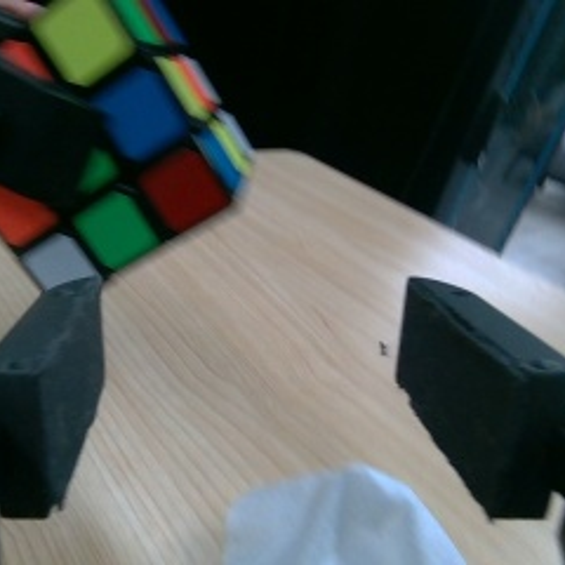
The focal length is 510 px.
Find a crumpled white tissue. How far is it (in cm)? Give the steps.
Position in the image: (342, 519)
Edge pixels: (229, 514), (431, 514)
Apparent size = 431 - 229 = 202 px
Actual size ≈ 7.9 cm
Distance from the camera = focal length × actual size / apparent size = 510 × 7.9 / 202 = 19.9 cm
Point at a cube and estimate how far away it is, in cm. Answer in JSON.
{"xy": [118, 130], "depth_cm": 11.7}
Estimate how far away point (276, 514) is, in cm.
19.6
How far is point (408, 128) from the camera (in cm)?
128.8
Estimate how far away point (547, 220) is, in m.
2.780
